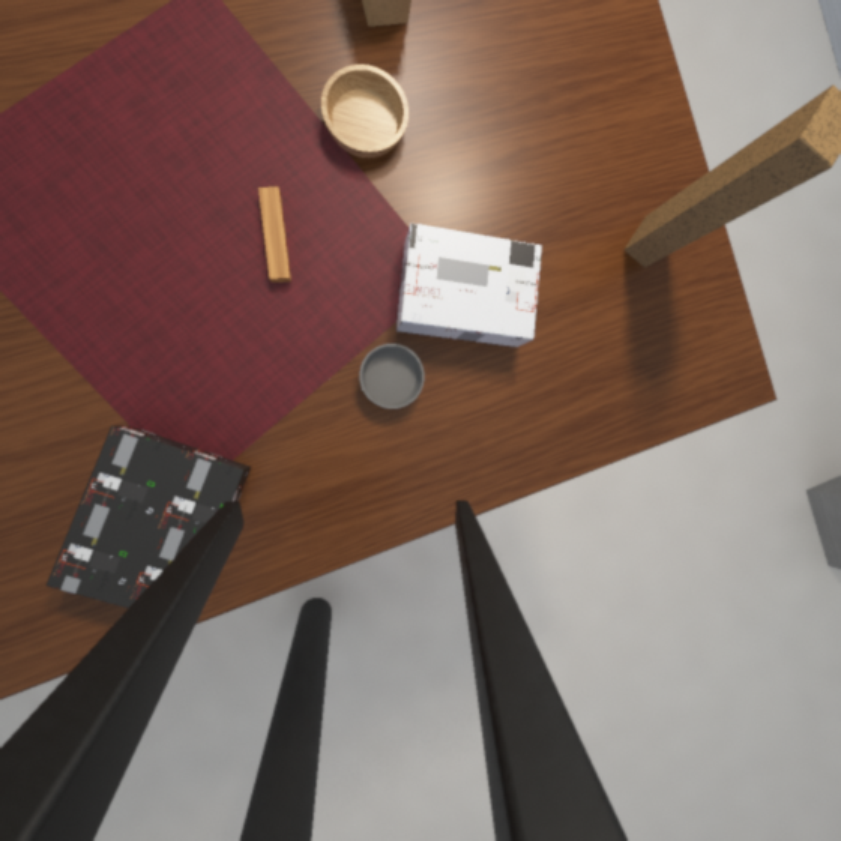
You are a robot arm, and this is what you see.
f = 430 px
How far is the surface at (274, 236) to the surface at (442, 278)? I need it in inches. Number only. 5.3
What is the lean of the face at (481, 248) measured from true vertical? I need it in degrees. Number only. 90
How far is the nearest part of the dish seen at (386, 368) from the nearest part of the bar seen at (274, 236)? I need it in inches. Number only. 3.3
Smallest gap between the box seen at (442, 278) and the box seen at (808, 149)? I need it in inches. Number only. 3.7
